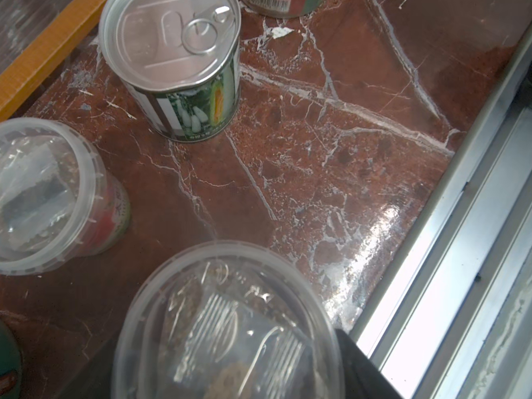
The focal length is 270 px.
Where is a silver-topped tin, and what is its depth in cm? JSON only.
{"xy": [169, 29], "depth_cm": 14.5}
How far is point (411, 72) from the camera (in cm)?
19.7
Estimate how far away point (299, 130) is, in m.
0.19
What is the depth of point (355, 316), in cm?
16.4
